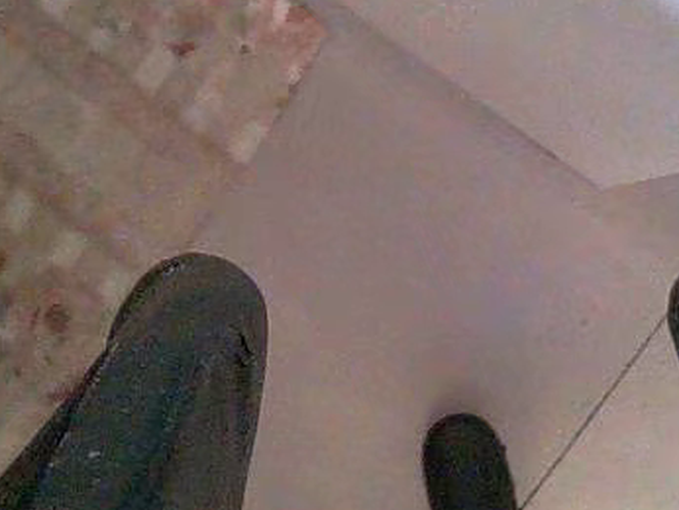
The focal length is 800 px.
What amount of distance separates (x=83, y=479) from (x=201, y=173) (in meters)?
0.607

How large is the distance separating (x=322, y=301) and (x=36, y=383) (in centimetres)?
24.4

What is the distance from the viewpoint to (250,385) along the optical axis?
0.093m

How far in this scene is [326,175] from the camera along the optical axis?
65.1 cm

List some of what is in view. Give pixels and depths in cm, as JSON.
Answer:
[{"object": "tiled floor", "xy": [375, 259], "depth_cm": 64.9}, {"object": "patterned rug", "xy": [2, 99], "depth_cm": 67.1}]

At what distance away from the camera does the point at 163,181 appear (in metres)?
0.662

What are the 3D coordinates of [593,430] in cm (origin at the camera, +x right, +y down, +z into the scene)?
(20.5, 14.2, 63.5)

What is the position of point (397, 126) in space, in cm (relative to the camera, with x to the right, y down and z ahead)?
(4.7, -10.3, 64.1)

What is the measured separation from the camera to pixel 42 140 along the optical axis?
67.0cm

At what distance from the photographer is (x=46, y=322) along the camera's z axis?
2.228 feet

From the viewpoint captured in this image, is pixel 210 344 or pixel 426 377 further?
pixel 426 377

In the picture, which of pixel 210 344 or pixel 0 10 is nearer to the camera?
pixel 210 344

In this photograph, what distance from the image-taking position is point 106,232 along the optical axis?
2.198 feet

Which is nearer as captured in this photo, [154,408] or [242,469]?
[154,408]

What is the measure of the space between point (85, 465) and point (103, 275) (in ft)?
2.071

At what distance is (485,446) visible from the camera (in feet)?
2.076

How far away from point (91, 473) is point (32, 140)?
65.7 centimetres

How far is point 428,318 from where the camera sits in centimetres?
64.5
